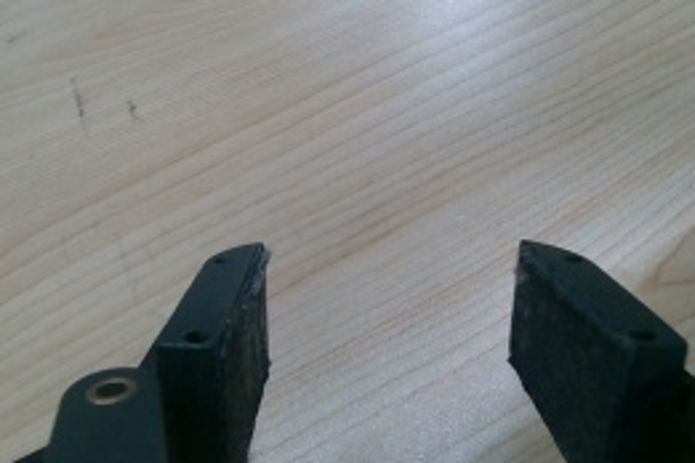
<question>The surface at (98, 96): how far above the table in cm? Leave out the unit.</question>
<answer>0.0</answer>
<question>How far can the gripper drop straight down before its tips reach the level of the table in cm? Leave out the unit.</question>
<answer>5.3</answer>
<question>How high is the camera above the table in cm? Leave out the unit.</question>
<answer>15.1</answer>
